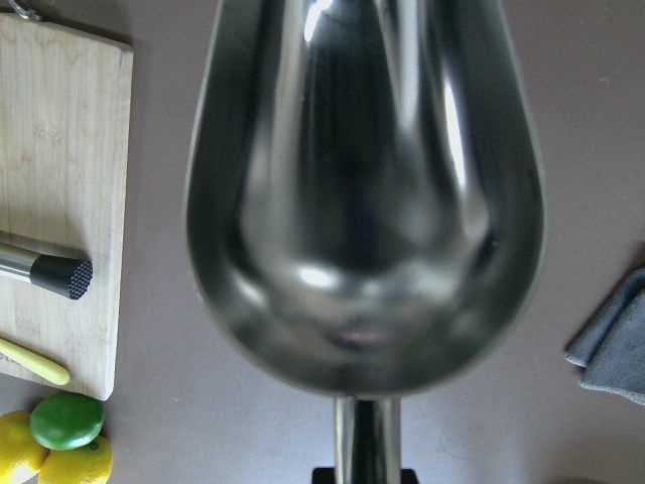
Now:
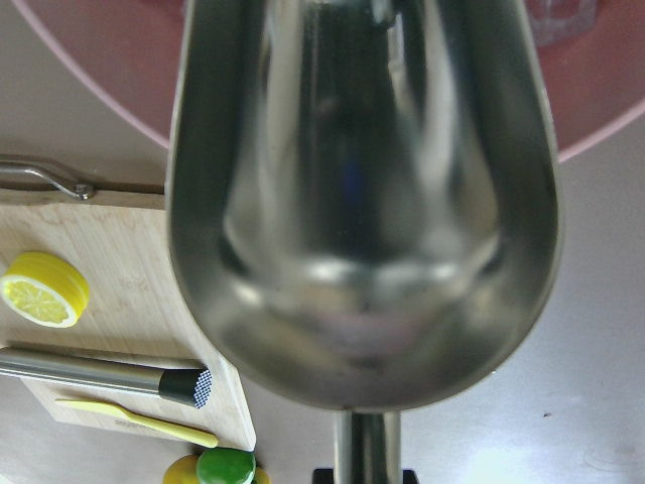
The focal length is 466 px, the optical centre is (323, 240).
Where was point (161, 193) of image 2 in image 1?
[112, 41]
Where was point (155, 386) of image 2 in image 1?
[27, 267]
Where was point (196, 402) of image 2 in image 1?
[69, 292]
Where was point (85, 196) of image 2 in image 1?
[34, 17]
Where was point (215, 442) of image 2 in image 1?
[66, 378]
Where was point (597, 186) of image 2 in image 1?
hidden
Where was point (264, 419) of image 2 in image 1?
[130, 361]
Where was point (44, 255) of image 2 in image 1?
out of view
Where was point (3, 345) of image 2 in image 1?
out of view
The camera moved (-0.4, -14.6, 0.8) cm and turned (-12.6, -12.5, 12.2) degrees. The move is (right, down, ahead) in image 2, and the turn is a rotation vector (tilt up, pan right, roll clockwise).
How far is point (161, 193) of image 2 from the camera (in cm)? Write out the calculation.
Same point in image 1: (112, 41)
Lens distortion: small
Corrected for the turn = (112, 41) rotated by (12.6, 12.5, -12.2) degrees = (160, -28)
Parallax in y = -28 − 193 = -221 px
Pixels from centre = -28 − 240 = -268 px
Depth = (focal length × move down − pixels from centre × move ahead) / parallax = (466 × (-14.6) − (-268) × 0.8) / (-221) = (-6803.6 − (-214.4)) / (-221) = -6589.2 / (-221) = 29.8 cm
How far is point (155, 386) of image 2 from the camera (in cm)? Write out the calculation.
Same point in image 1: (27, 267)
Lens distortion: small
Corrected for the turn = (27, 267) rotated by (12.6, 12.5, -12.2) degrees = (155, 213)
Parallax in y = 213 − 386 = -173 px
Pixels from centre = 213 − 240 = -27 px
Depth = (focal length × move down − pixels from centre × move ahead) / parallax = (466 × (-14.6) − (-27) × 0.8) / (-173) = (-6803.6 − (-21.6)) / (-173) = -6782 / (-173) = 39.2 cm
